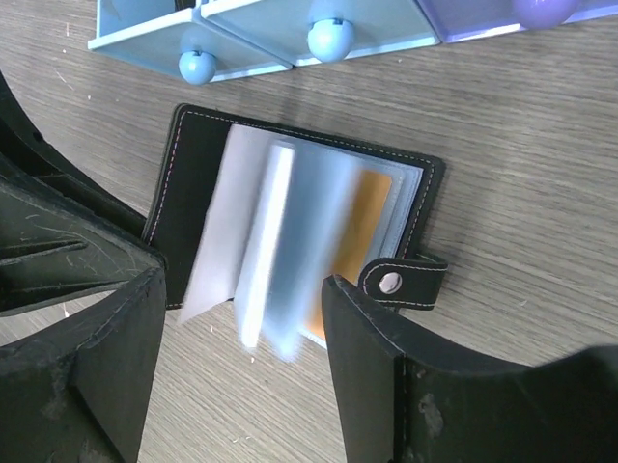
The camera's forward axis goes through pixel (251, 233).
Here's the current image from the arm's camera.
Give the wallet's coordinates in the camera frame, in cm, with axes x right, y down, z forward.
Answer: (-0.4, -1.6, 18.3)
